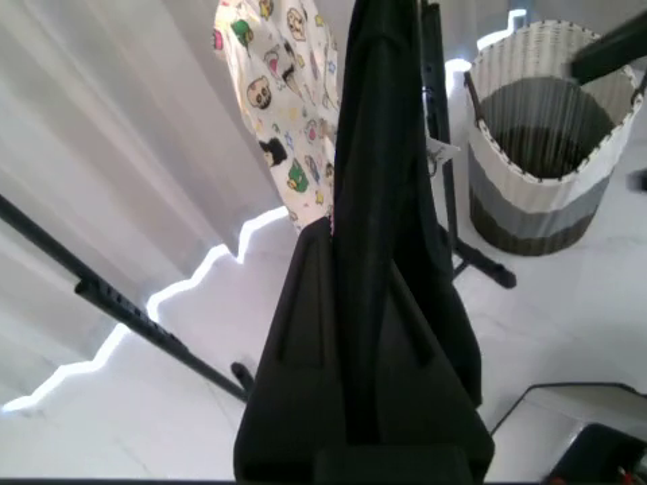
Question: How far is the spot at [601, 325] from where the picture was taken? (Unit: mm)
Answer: ~1115 mm

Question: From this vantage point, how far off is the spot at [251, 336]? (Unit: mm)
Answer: ~1306 mm

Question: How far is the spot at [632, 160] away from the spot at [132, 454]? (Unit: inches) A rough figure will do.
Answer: ~65 in

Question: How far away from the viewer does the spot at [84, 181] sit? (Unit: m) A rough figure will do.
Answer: ~1.11 m

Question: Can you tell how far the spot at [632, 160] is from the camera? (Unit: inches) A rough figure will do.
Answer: ~52 in

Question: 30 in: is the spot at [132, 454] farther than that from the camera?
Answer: yes

